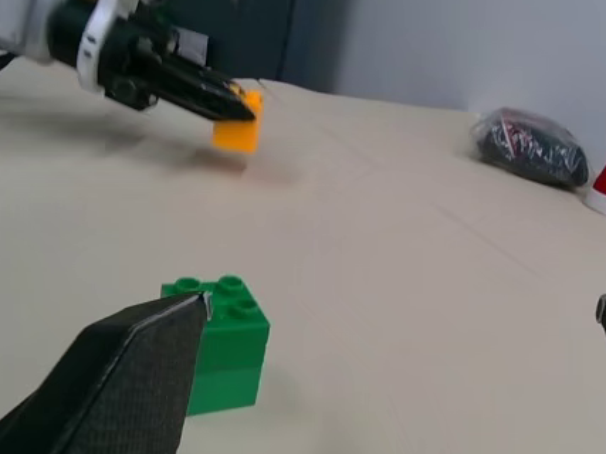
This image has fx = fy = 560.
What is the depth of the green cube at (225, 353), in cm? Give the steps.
Physical span ≈ 4.8 cm
Endpoints: (210, 280), (237, 407)
Span in pixels = √((237 - 210)² + (407 - 280)²) = 130 px
Depth = focal length · physical span / span in pixels = 560 · 4.8 / 130 = 20.7 cm
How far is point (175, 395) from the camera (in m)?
0.085
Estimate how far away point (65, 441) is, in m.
0.057
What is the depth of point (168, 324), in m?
0.083
